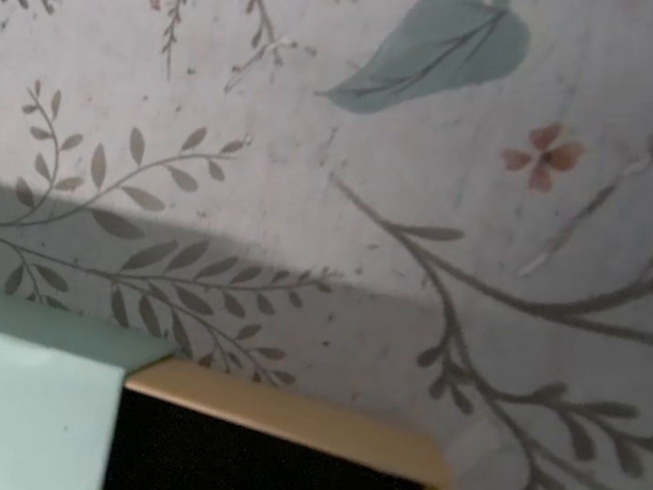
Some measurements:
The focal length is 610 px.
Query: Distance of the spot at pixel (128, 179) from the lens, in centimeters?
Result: I'd say 13.0 cm.
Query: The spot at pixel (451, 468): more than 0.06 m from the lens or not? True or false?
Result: True
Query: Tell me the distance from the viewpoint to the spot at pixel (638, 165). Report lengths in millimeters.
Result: I'd say 126 mm.
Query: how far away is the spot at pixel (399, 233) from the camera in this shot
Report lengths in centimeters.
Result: About 12.7 cm from the camera.
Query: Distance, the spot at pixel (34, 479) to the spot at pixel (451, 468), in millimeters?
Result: Best guess: 79 mm.
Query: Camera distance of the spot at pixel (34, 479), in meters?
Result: About 0.092 m from the camera.
